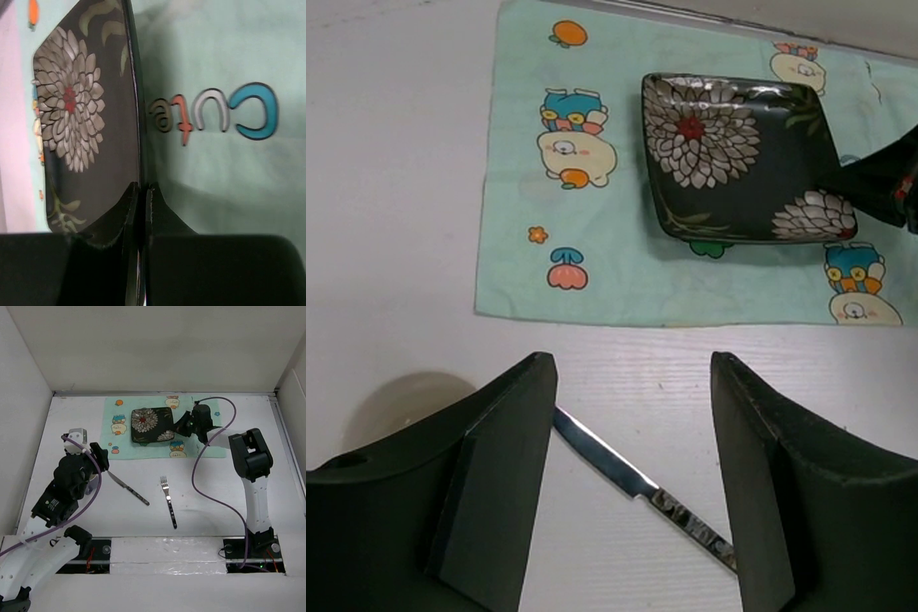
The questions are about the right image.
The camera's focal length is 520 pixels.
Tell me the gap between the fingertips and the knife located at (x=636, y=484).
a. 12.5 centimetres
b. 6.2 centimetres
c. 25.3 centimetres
c
